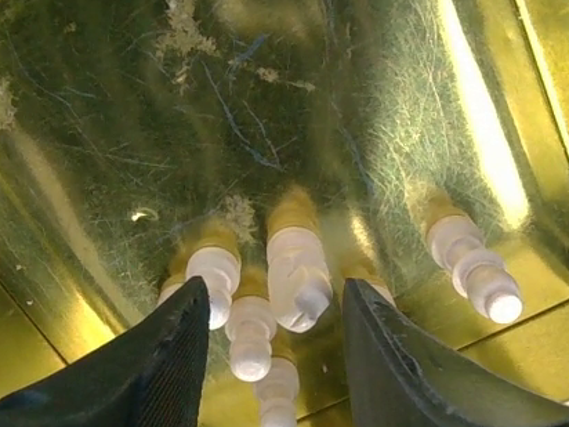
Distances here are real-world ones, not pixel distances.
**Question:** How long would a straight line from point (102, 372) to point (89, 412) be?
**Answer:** About 0.020 meters

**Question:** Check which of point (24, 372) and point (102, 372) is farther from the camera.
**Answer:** Point (24, 372)

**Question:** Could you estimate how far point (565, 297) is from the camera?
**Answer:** About 0.193 meters

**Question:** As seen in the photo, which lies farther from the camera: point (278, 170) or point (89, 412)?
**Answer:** Point (278, 170)

